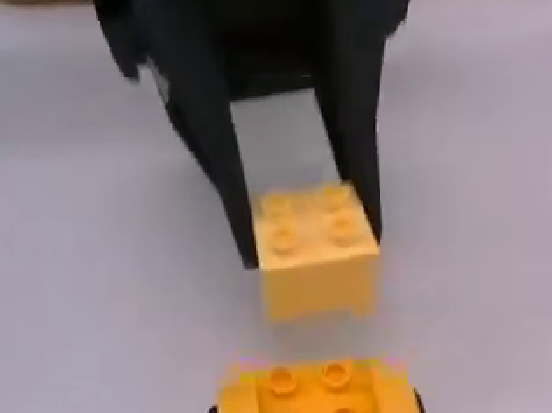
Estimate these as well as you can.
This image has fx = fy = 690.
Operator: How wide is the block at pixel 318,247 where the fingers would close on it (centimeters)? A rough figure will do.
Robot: 3
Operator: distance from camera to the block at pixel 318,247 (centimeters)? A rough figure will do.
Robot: 19
